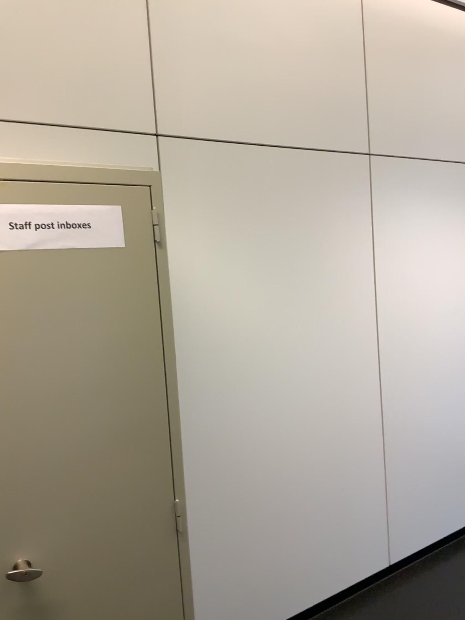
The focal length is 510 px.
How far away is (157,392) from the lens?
4.57ft

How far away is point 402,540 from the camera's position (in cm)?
271

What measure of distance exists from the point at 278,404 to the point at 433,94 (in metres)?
1.88

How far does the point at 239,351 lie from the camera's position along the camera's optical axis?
2.14m

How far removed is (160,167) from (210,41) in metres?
0.57

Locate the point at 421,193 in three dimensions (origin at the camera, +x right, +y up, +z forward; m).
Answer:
(1.01, 0.58, 2.74)

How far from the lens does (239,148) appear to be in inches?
83.5

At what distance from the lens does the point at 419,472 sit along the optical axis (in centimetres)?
277

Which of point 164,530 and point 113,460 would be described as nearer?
point 113,460

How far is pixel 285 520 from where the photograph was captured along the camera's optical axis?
228cm

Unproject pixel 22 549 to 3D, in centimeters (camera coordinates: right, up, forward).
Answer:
(-49, -58, 121)

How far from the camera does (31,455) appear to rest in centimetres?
122

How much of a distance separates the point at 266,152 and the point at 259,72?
330 mm

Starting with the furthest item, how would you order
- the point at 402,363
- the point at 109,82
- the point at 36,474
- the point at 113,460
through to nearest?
the point at 402,363
the point at 109,82
the point at 113,460
the point at 36,474

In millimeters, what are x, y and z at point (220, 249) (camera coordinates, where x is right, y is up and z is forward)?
(-45, 217, 2078)

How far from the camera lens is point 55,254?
1.24 metres

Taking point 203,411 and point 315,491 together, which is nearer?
point 203,411

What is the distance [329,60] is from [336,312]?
116cm

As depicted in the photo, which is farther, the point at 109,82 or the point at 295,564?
the point at 295,564

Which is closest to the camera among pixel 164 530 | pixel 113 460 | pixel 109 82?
pixel 113 460

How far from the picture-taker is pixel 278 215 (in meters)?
2.24

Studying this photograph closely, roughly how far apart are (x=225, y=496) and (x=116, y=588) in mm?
823

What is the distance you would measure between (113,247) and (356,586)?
2147 millimetres
